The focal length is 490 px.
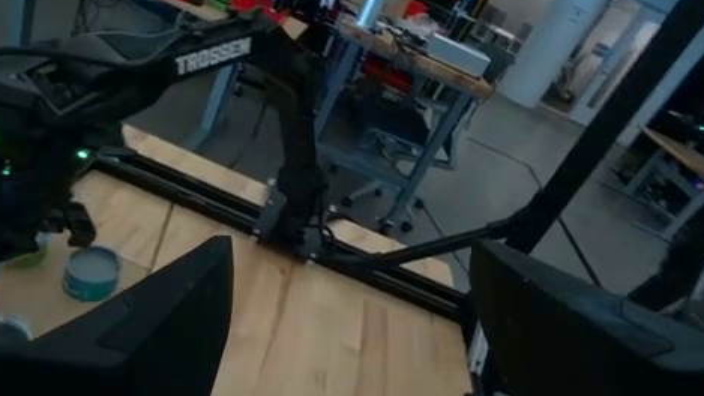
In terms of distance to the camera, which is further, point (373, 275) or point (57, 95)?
point (373, 275)

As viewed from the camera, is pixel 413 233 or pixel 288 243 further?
pixel 413 233

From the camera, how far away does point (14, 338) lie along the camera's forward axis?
1.253ft

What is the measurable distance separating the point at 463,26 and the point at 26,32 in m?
2.887

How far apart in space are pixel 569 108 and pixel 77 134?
243.19 inches

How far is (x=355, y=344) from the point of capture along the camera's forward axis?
0.766 m

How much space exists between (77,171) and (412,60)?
1.955 meters

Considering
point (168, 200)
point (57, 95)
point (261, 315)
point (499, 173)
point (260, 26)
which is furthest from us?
point (499, 173)

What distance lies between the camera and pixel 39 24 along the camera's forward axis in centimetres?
297.8

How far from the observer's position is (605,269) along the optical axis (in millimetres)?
3769

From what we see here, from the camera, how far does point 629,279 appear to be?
12.464ft

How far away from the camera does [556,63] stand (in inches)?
219.75

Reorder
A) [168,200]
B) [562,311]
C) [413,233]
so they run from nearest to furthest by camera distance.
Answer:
[562,311] → [168,200] → [413,233]

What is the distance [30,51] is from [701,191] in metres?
5.584

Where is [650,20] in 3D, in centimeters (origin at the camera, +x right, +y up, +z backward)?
(317.1, 189.7, -528.9)

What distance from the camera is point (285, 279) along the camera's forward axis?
814 millimetres

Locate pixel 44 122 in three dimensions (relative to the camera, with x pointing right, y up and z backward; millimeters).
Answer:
(-248, 61, -371)

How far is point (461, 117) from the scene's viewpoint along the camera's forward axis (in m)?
2.527

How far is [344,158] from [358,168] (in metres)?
0.094

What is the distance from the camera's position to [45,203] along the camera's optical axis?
42.8 centimetres

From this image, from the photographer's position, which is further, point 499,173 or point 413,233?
point 499,173

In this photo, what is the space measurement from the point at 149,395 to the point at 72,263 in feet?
1.896

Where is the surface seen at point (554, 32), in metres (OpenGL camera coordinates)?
(2.227, 1.833, -5.432)
